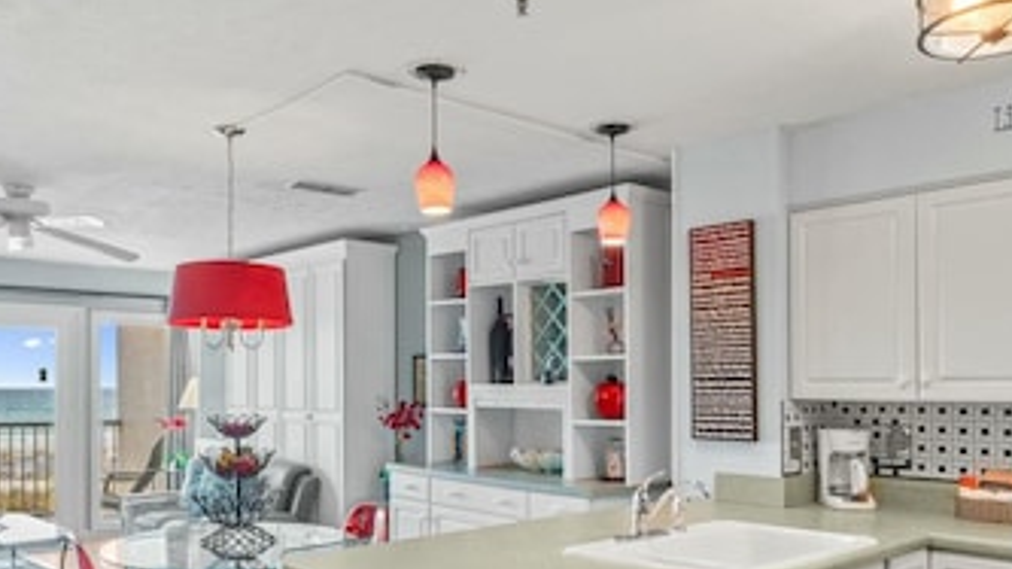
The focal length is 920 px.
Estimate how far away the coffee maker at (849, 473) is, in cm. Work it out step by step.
Edges: (845, 428), (845, 509)
Real span ~ 31.2 cm
Span in pixels = 509 - 428 = 81 px
Distance = focal length * real span / span in pixels = 920 * 31.2 / 81 = 354.4 cm
